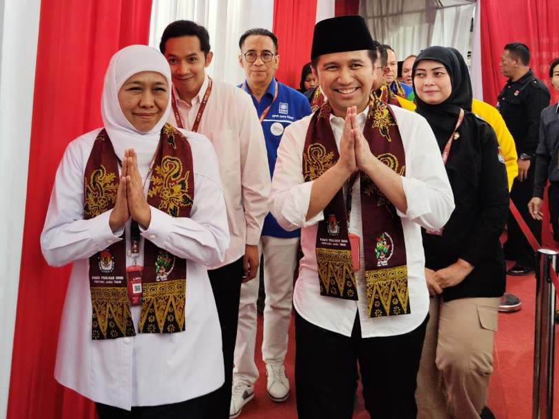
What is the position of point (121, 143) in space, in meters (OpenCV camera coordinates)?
(-0.47, -0.19, 1.60)

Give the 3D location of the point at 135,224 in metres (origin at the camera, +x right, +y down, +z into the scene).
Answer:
(-0.41, 0.04, 1.54)

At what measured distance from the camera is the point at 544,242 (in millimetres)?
3794

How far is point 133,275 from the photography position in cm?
153

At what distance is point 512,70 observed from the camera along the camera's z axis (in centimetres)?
542

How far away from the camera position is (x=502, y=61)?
545 centimetres

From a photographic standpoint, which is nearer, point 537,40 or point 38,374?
point 38,374

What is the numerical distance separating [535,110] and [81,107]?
15.0 ft

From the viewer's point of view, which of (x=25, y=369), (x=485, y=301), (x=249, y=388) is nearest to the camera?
(x=25, y=369)

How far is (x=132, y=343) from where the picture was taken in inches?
59.5

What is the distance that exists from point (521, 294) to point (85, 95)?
163 inches

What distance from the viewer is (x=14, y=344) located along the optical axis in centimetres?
176

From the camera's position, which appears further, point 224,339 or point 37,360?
point 224,339

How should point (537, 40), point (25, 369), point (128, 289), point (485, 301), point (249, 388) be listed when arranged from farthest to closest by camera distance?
1. point (537, 40)
2. point (249, 388)
3. point (485, 301)
4. point (25, 369)
5. point (128, 289)

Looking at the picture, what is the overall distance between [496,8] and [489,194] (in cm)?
568

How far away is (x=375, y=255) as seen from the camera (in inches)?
65.3

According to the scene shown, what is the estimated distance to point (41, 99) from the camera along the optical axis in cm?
180

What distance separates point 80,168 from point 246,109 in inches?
36.5

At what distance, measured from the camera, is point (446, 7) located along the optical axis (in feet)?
24.8

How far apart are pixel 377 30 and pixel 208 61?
6417 mm

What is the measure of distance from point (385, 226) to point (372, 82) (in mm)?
455

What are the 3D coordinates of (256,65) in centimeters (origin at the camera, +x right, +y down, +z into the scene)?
(-13, -81, 311)

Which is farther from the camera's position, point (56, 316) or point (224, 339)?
point (224, 339)
